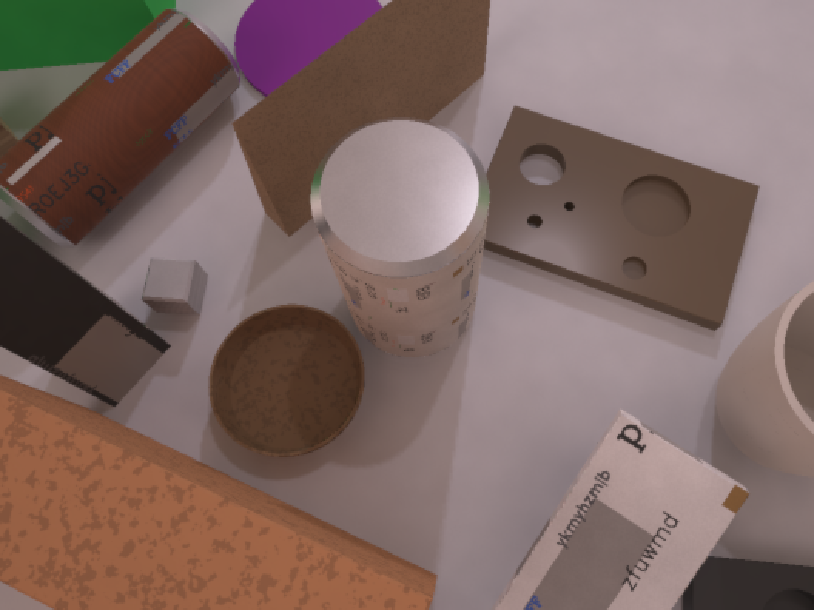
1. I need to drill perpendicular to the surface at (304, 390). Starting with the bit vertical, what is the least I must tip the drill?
approximately 0°
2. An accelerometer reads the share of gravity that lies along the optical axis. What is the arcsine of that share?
approximately 71°
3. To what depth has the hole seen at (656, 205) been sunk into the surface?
approximately 0.5 cm
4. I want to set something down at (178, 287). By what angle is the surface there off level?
approximately 1°
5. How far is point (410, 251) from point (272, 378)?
approximately 14.3 cm
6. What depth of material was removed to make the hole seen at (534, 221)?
approximately 0.7 cm
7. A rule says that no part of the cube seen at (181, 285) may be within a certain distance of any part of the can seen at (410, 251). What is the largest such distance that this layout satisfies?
approximately 7.7 cm
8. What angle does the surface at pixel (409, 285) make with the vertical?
approximately 0°
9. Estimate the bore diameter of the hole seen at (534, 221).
approximately 0.8 cm
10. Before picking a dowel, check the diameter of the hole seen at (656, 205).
approximately 3.7 cm
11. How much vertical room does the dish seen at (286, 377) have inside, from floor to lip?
approximately 1.7 cm
